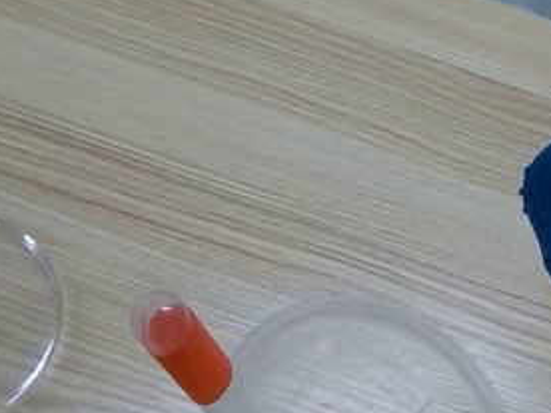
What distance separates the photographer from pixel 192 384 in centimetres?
16.5

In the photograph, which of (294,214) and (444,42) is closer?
(294,214)

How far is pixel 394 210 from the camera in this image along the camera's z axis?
0.352 meters

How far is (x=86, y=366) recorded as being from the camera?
0.924ft

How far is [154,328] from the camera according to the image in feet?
0.509

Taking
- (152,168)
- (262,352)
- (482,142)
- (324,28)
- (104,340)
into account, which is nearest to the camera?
(262,352)

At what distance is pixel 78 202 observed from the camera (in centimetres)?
32.0

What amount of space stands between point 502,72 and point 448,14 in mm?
49

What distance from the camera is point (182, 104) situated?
363 mm

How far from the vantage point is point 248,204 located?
1.108 ft

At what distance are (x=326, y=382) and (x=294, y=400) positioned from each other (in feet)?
0.039

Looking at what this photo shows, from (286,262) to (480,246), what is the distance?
0.091 metres

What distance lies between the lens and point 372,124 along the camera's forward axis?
1.246 feet

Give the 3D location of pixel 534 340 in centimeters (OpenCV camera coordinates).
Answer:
(10.7, 5.5, 32.7)

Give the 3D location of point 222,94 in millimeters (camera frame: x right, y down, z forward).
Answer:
(-25, -54, 371)

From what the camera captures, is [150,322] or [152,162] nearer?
[150,322]

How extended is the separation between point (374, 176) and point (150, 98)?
10.9cm

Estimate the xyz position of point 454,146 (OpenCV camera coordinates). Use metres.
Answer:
(0.088, -0.030, 0.383)

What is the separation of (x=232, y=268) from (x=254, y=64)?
0.119m

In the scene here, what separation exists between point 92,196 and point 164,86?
0.072m

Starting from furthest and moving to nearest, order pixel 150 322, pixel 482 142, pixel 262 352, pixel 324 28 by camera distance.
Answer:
1. pixel 324 28
2. pixel 482 142
3. pixel 262 352
4. pixel 150 322

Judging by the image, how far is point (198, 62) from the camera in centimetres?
38.1

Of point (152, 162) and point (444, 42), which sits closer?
point (152, 162)
